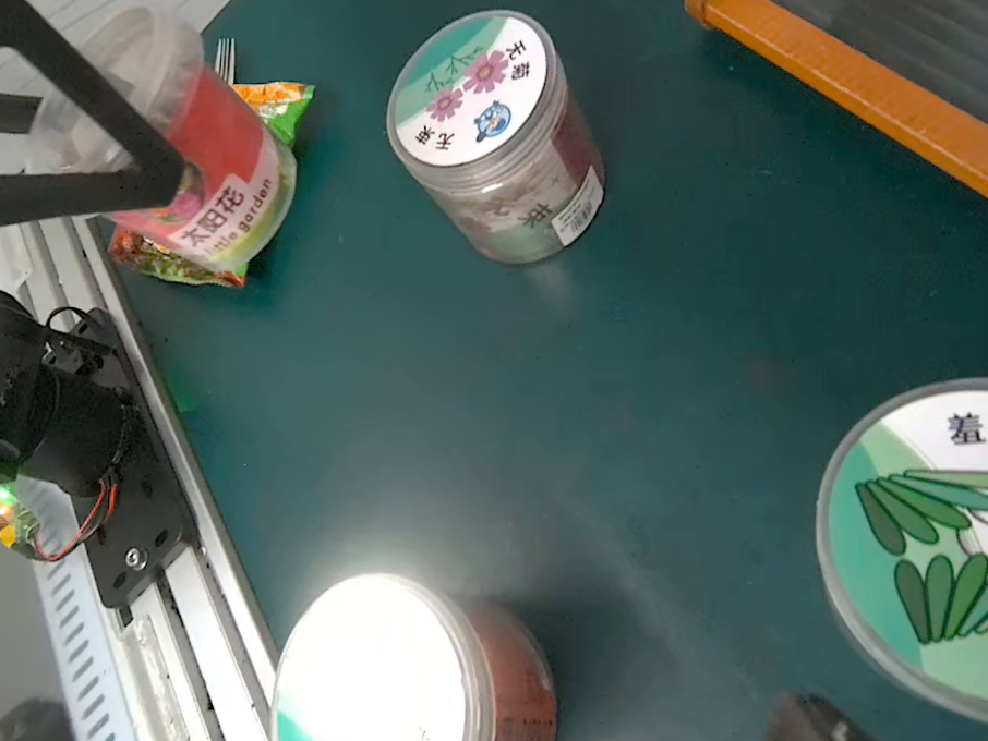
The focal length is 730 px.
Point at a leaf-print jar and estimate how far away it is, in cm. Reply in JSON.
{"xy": [486, 124], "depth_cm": 32.2}
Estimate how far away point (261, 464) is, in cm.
42.6
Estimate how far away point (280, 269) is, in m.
0.477
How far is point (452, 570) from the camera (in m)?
0.350
